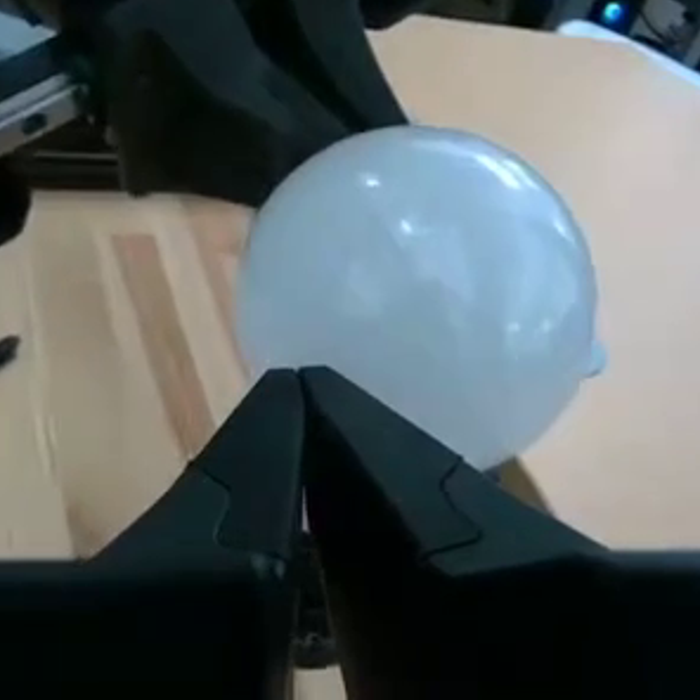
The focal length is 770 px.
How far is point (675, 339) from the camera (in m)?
0.606
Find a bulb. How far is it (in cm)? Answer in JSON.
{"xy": [417, 284], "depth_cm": 12.3}
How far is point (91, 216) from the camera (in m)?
0.571
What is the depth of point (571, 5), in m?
2.491
